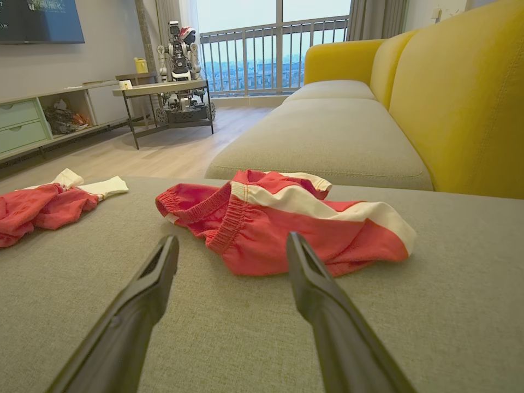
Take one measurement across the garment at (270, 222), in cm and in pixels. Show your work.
True size ≈ 26.7 cm
Endpoints: (172, 222), (406, 223)
Size in the image = sqrt((406 - 172)^2 + (223 - 222)^2) = 234 px
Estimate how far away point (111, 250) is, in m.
0.335
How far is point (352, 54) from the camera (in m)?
2.347
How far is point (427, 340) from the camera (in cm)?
19.5
